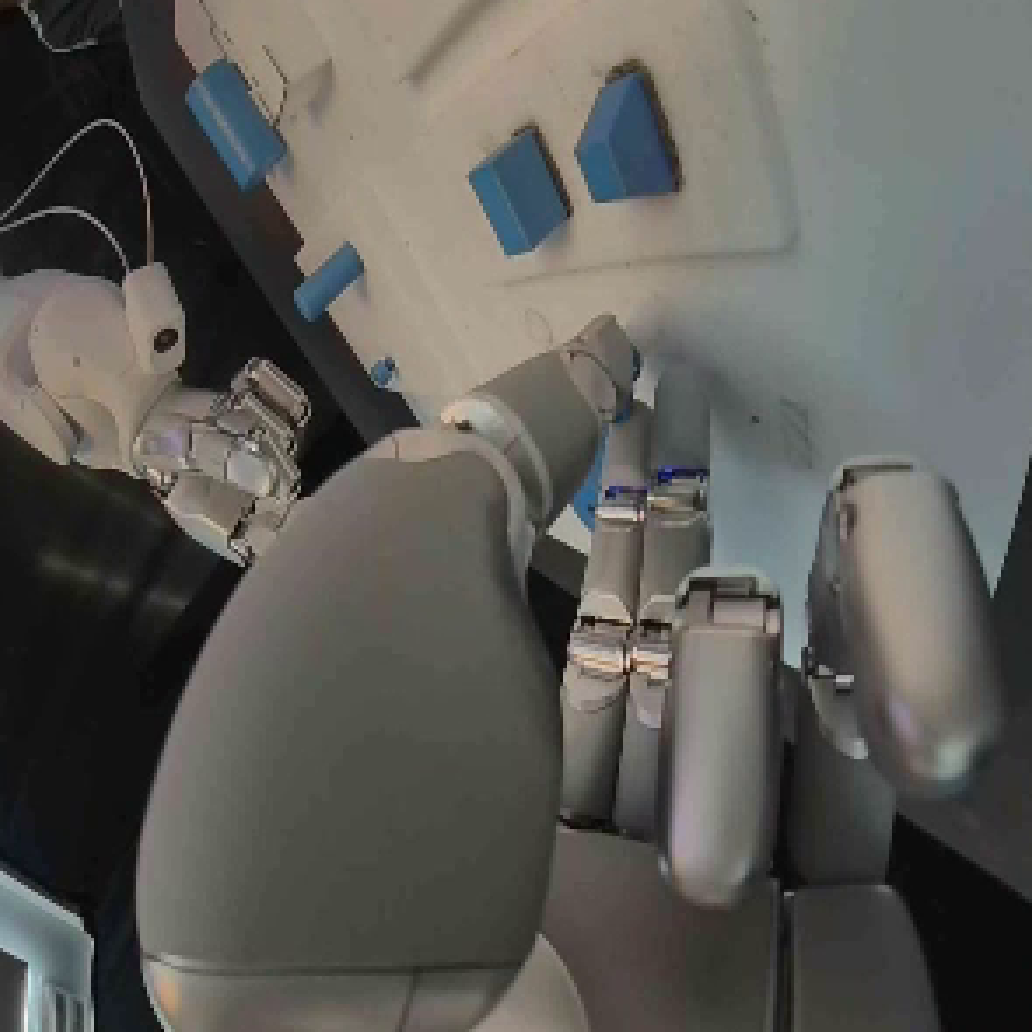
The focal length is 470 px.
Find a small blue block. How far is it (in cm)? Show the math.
Location: (519, 197)
Edges: (500, 152), (544, 239)
Apparent size = sqrt((544 - 500)**2 + (239 - 152)**2) = 97 px
True size ~ 2.2 cm
Depth = focal length * true size / apparent size = 470 * 2.2 / 97 = 10.7 cm
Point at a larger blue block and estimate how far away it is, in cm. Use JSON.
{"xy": [222, 103], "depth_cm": 18.1}
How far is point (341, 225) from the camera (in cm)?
22.1
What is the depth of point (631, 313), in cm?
13.8
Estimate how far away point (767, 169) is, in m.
0.075
